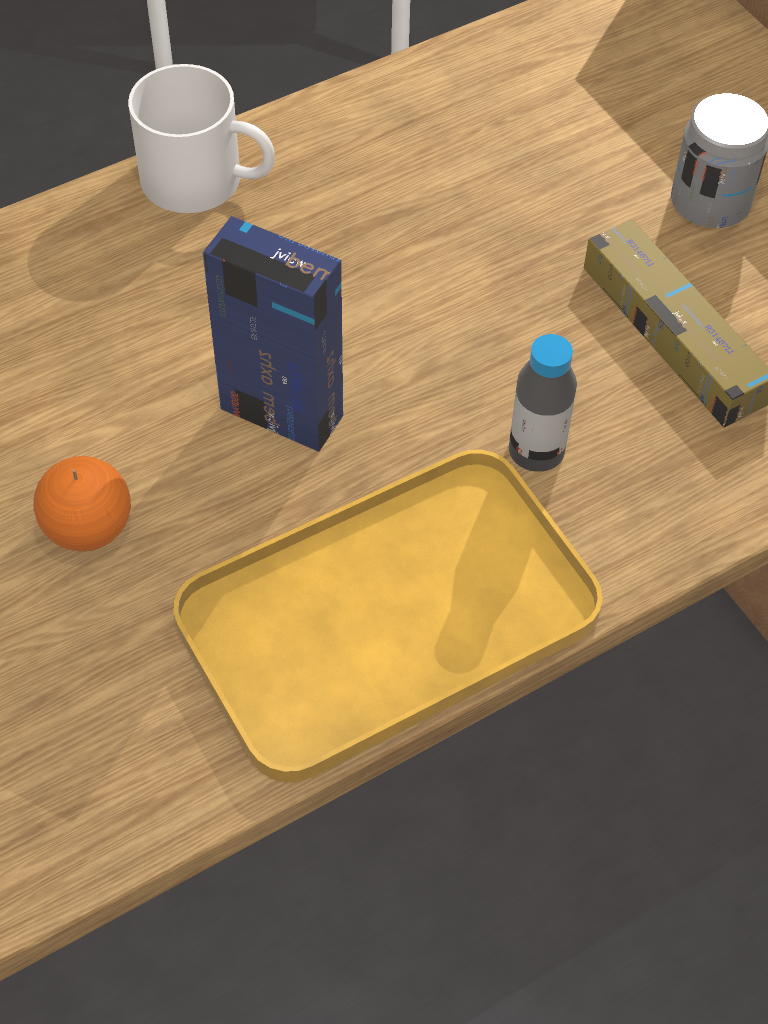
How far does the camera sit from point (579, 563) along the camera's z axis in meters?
1.20

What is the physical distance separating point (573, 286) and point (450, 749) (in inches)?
31.06

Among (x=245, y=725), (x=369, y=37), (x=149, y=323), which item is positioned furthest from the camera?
(x=369, y=37)

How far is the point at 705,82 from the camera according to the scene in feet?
4.97

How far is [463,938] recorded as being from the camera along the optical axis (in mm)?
1867

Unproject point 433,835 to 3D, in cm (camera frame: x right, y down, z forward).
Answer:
(5.8, 38.1, 193.5)

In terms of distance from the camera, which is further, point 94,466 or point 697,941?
point 697,941

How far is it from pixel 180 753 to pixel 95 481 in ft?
0.68

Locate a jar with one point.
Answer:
[720, 160]

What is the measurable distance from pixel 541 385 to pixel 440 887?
0.89 m

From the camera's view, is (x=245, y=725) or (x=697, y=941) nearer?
(x=245, y=725)

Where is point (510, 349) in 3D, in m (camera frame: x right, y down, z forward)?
(0.103, -0.132, 1.335)

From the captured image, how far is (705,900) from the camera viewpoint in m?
1.90

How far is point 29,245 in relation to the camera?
1.39 m

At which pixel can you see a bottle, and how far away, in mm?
(543, 405), 1199 mm

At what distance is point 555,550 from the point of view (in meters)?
1.23

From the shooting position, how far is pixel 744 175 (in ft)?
4.45

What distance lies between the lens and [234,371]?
124.5 centimetres

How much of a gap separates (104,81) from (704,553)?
173.2 cm
